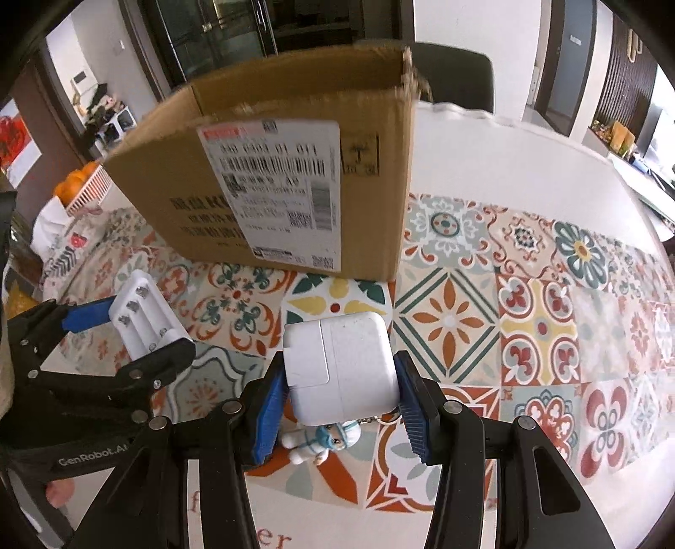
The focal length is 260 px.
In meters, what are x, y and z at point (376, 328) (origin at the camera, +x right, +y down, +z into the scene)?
(0.014, 0.015, 0.104)

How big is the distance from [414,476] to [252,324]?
174mm

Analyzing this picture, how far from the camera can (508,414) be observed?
0.493 feet

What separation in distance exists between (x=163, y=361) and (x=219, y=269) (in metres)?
0.149

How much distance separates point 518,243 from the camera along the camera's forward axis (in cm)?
21.9

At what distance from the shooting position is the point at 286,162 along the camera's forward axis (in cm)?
11.6

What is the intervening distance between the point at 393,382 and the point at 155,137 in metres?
0.182

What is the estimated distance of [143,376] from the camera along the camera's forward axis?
0.090m

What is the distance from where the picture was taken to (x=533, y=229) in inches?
8.84

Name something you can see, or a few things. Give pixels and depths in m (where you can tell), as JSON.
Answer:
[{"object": "dark chair", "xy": [451, 76]}, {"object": "white power adapter", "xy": [341, 372], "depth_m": 0.098}, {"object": "small astronaut figurine keychain", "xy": [325, 441], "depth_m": 0.140}, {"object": "tablecloth", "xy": [527, 320], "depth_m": 0.181}]

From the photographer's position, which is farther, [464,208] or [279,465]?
[464,208]

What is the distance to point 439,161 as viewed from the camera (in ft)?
0.947

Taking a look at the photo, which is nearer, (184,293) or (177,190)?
(177,190)

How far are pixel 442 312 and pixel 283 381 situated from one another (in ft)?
0.473

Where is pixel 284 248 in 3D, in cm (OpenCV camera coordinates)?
(-4.3, -3.2, 19.2)

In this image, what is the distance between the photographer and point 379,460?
150 millimetres

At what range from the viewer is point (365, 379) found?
3.79 inches

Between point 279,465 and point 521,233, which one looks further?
point 521,233
